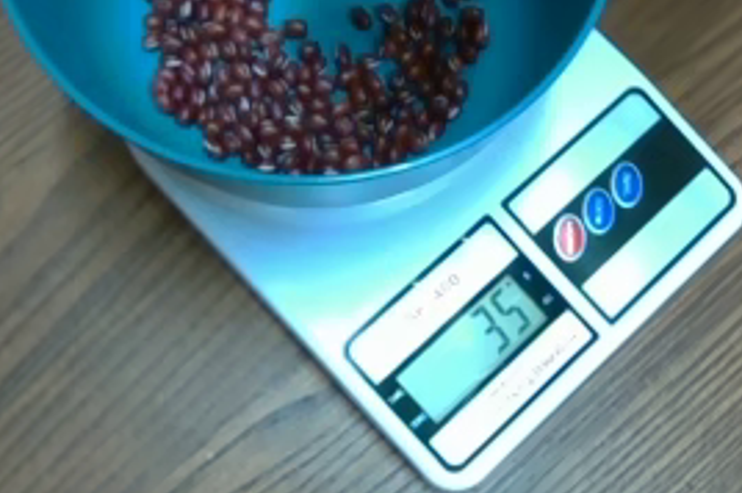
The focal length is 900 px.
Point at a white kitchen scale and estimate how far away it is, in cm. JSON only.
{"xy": [463, 292], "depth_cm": 29.7}
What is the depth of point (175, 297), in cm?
31.1
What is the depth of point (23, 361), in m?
0.30
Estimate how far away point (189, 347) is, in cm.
30.7
